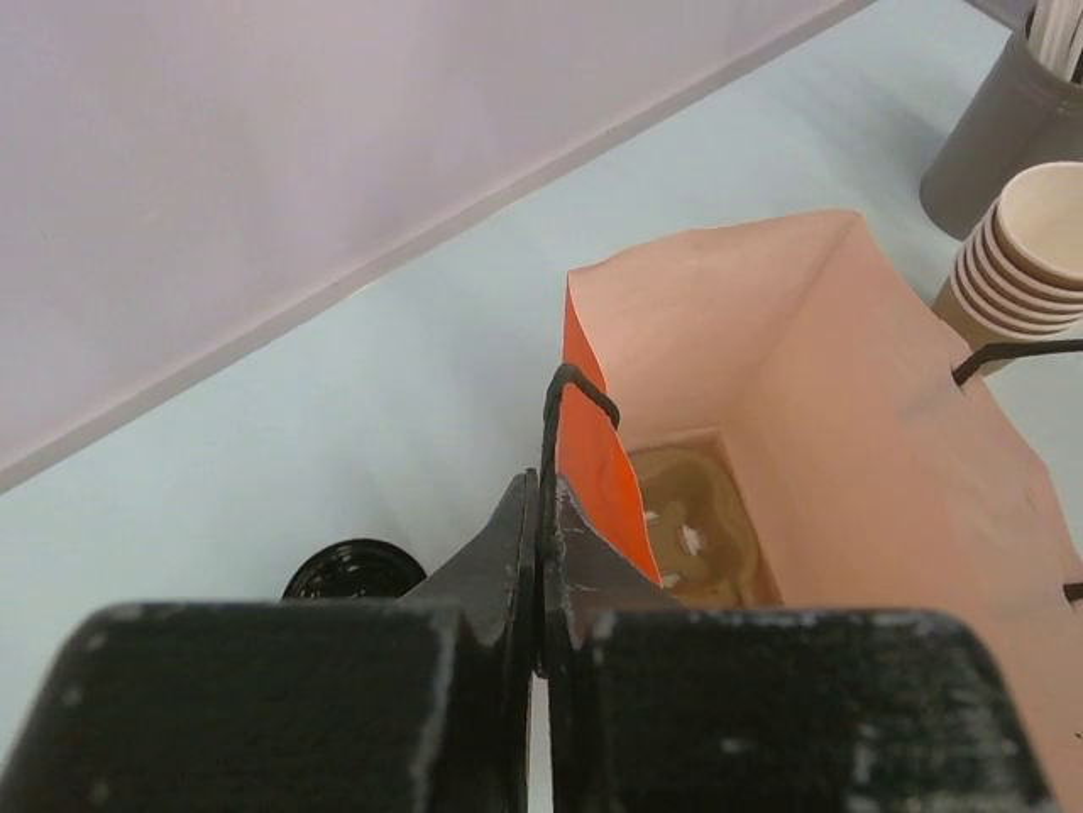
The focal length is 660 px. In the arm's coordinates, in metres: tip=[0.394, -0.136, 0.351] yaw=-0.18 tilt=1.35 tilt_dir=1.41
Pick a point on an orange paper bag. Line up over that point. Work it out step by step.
Orange paper bag: at (772, 346)
Going straight down, the gripper lands at: (589, 660)
Error right in the image ≈ 0.097 m
Error up in the image ≈ 0.114 m
Image right, in the arm's axes = (cos(yaw), sin(yaw)) = (cos(-0.18), sin(-0.18)) = (0.984, -0.179)
Image up, in the arm's axes = (-sin(yaw), cos(yaw)) = (0.179, 0.984)
Move = error right × image right + error up × image up = 0.097 × (0.984, -0.179) + 0.114 × (0.179, 0.984) = (0.116, 0.095) m
New position = tip + move = (0.394, -0.136) + (0.116, 0.095) = (0.510, -0.041) m
Distance to move = √(0.116² + 0.095²) = 0.150 m
Already lined up (within 0.02 m)? 0.150 ≥ 0.02, so no
